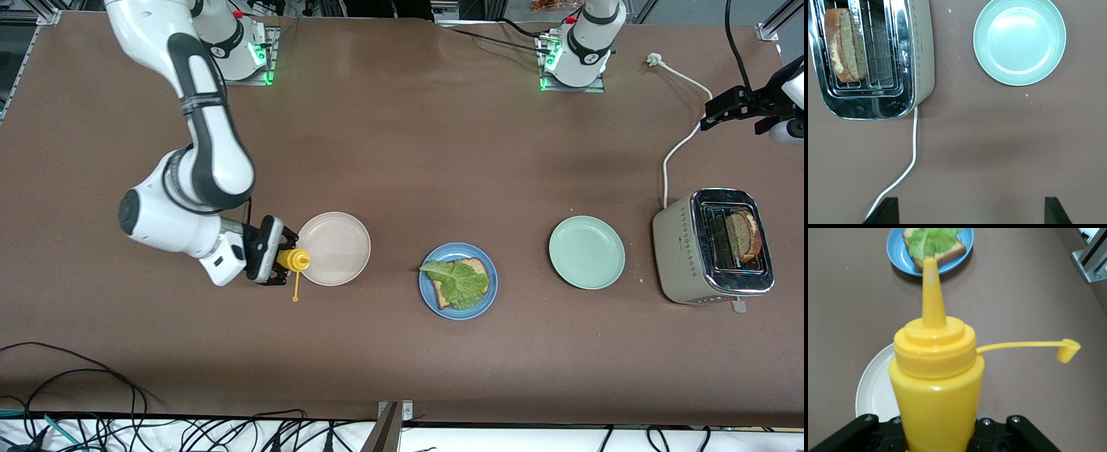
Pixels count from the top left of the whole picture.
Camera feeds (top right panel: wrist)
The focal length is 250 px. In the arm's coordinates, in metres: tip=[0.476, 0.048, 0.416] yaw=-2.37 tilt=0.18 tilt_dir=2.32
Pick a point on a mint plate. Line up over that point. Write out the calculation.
Mint plate: pixel (1019, 37)
Where the gripper would land: (984, 87)
Offset right in the picture ≈ 0.079 m
Offset up in the picture ≈ 0.110 m
Picture right, in the arm's axes = (cos(yaw), sin(yaw)) = (cos(-2.37), sin(-2.37)) = (-0.717, -0.697)
Picture up, in the arm's axes = (-sin(yaw), cos(yaw)) = (0.697, -0.717)
Move = offset right * picture right + offset up * picture up = 0.079 * (-0.717, -0.697) + 0.110 * (0.697, -0.717) = (0.020, -0.134) m
Target = tip + move = (0.476, 0.048) + (0.020, -0.134) = (0.496, -0.086) m
Length of the move = sqrt(0.020^2 + (-0.134)^2) = 0.135 m
Lined up before moving (within 0.02 m)? 0.135 >= 0.02, so no
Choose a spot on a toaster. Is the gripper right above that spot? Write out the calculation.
Toaster: pixel (865, 36)
Where the gripper would land: (984, 87)
Offset right in the picture ≈ -0.178 m
Offset up in the picture ≈ 0.114 m
Picture right, in the arm's axes = (cos(yaw), sin(yaw)) = (cos(-2.37), sin(-2.37)) = (-0.717, -0.697)
Picture up, in the arm's axes = (-sin(yaw), cos(yaw)) = (0.697, -0.717)
Move = offset right * picture right + offset up * picture up = -0.178 * (-0.717, -0.697) + 0.114 * (0.697, -0.717) = (0.207, 0.042) m
Target = tip + move = (0.476, 0.048) + (0.207, 0.042) = (0.683, 0.090) m
Length of the move = sqrt(0.207^2 + 0.042^2) = 0.211 m
Lined up (within 0.02 m)? 0.211 >= 0.02, so no
